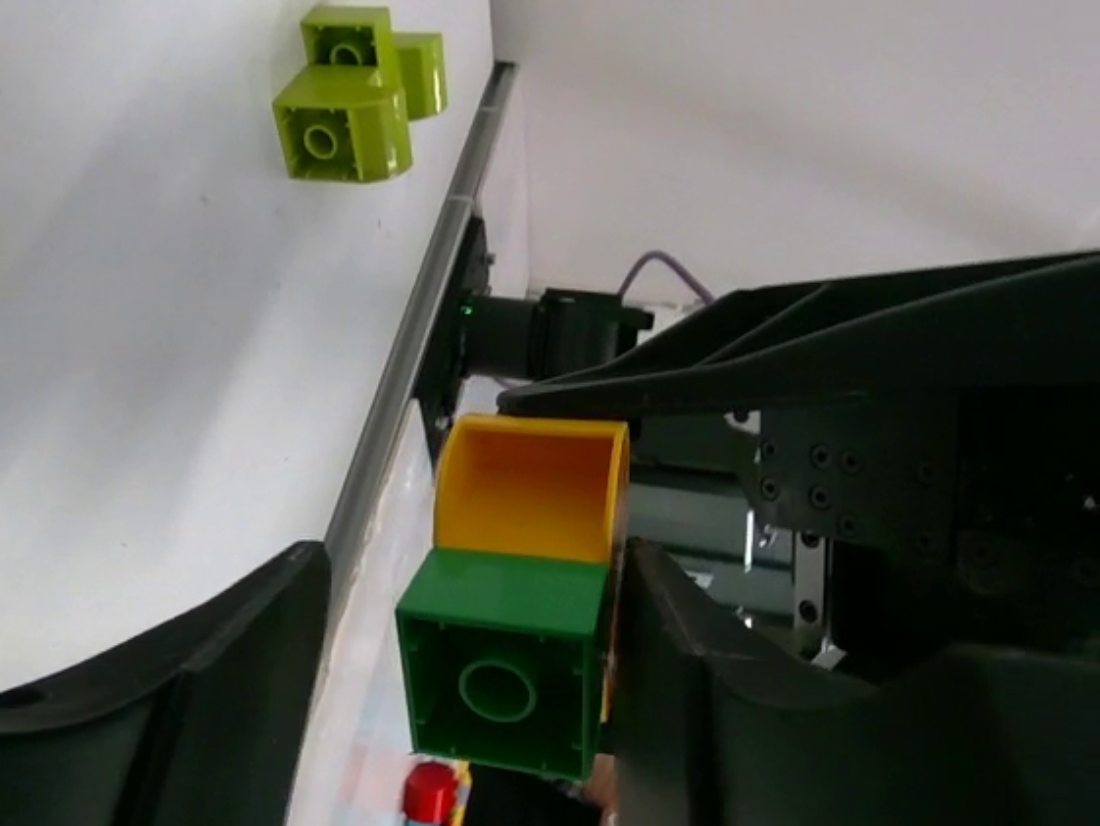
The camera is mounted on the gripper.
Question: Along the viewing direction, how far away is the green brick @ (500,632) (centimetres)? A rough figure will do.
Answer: 13 cm

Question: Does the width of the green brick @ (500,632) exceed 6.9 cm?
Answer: No

